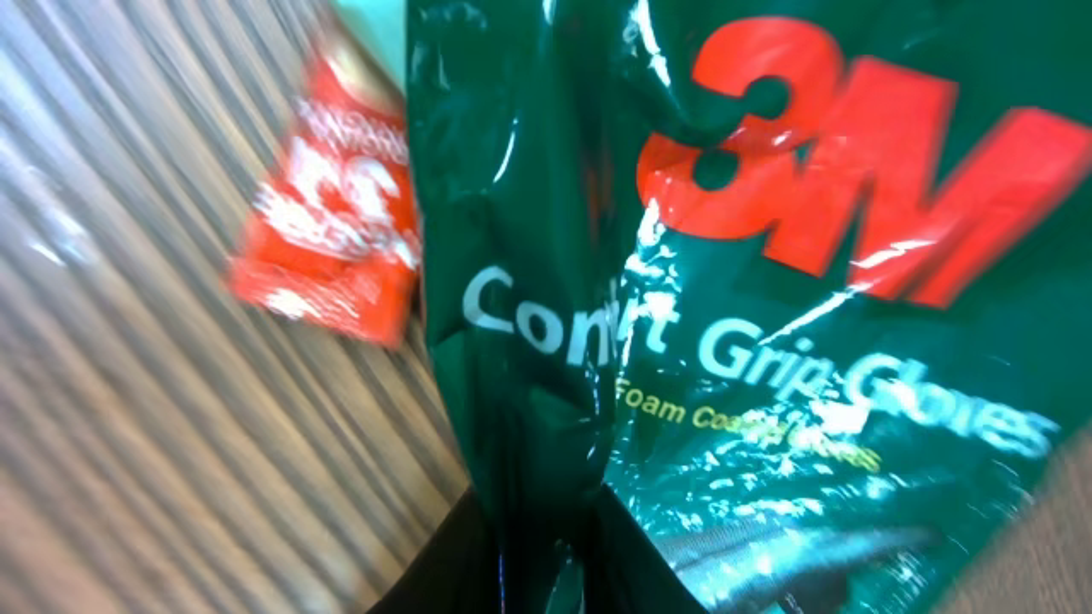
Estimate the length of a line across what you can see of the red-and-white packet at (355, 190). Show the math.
Actual span ≈ 4.7 cm
Endpoints: (309, 322), (390, 90)
Apparent span = √((390 - 309)² + (322 - 90)²) = 246 px
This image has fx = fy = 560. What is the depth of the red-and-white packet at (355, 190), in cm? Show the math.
Depth = focal length × actual span / apparent span = 560 × 4.7 / 246 = 10.7 cm
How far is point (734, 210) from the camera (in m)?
0.122
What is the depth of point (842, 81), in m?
0.122
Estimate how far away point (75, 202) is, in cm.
10.7
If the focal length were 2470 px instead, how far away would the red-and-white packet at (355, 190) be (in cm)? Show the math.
Depth = focal length × actual span / apparent span = 2470 × 4.7 / 246 = 47.2 cm
